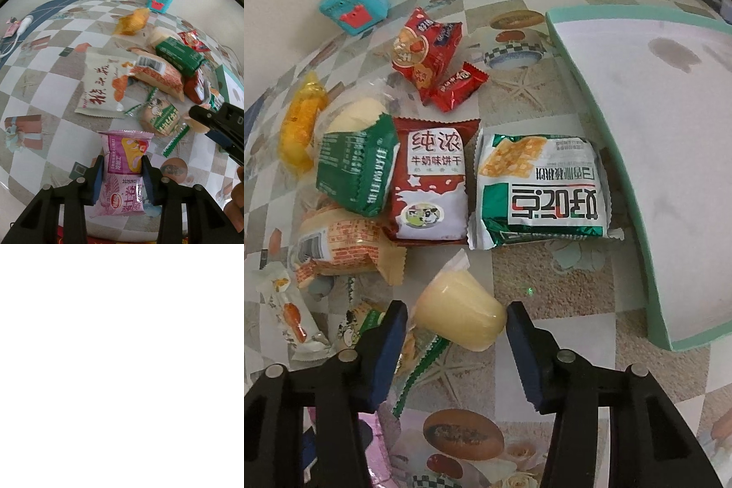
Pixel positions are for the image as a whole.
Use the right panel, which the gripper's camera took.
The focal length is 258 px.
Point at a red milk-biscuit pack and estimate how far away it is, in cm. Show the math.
Location: (430, 177)
Endpoints: (393, 175), (465, 183)
Size in the image = sqrt((465 - 393)^2 + (183 - 175)^2) = 72 px
Physical size: about 3.8 cm
Depth = focal length * physical size / size in the image = 258 * 3.8 / 72 = 13.6 cm
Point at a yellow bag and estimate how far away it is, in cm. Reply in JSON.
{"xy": [300, 128], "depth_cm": 18.7}
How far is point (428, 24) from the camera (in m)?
0.15
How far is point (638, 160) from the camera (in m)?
0.12
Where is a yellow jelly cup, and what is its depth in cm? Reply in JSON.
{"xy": [459, 313], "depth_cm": 10.7}
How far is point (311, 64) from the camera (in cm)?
32.2
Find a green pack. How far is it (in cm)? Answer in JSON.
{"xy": [356, 172], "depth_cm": 11.7}
